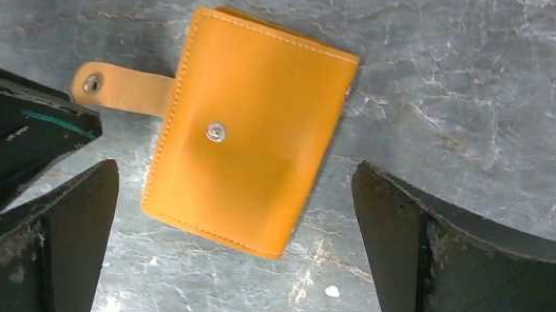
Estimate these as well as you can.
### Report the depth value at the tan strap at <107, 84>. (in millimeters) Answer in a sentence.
The z-distance from the camera to the tan strap at <107, 84> is 195 millimetres.

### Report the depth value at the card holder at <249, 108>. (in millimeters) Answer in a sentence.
The z-distance from the camera to the card holder at <249, 108> is 188 millimetres.

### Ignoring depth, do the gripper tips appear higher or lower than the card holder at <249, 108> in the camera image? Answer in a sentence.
In the camera image, the gripper tips appear lower than the card holder at <249, 108>.

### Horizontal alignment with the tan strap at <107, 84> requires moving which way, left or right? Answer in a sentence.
The tan strap at <107, 84> lies to the gripper's left.

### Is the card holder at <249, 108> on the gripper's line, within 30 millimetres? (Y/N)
Y

